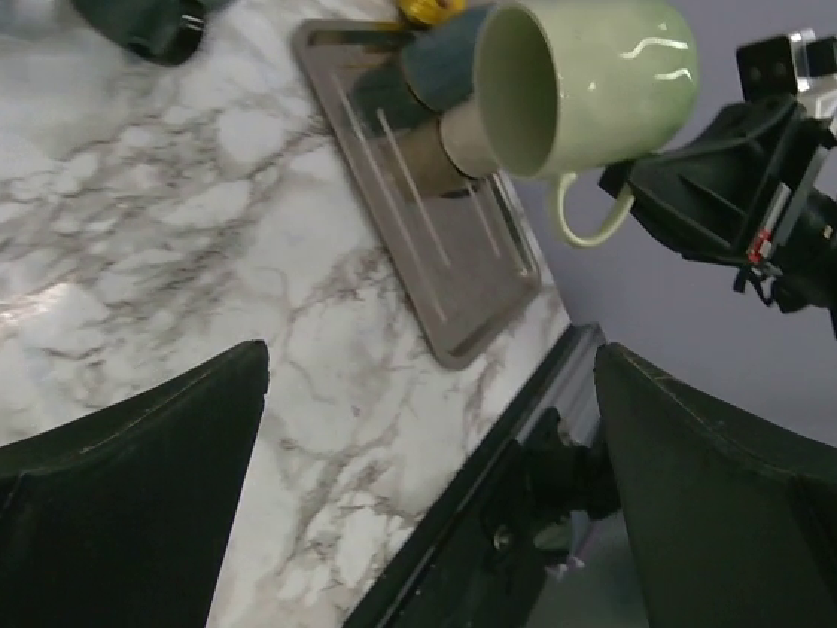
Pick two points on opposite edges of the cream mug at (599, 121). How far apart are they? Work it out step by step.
Physical size ~ 10.7 cm
Edge pixels: (481, 121), (685, 121)
Size in pixels = 685 - 481 = 204 px
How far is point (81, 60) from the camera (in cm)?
34.8
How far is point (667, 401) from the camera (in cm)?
10.1
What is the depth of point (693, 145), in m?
0.33
